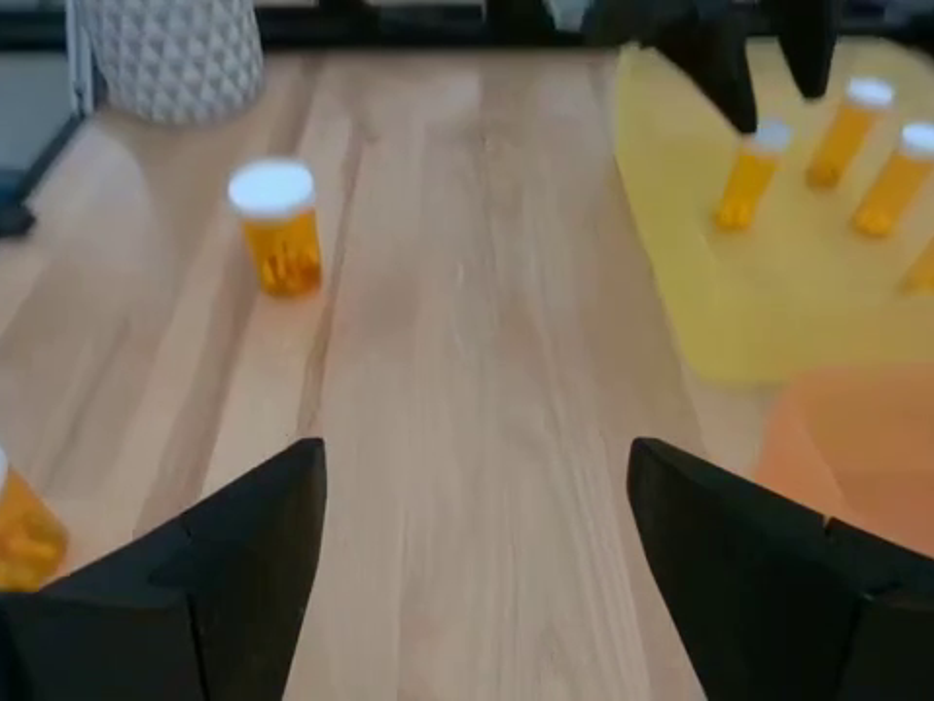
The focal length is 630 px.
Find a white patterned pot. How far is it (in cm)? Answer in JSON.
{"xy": [176, 47], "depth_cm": 45.7}
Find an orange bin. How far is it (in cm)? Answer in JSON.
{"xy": [899, 448], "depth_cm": 27.3}
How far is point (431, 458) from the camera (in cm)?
29.6
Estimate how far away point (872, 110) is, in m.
0.387
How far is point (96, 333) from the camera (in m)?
0.355
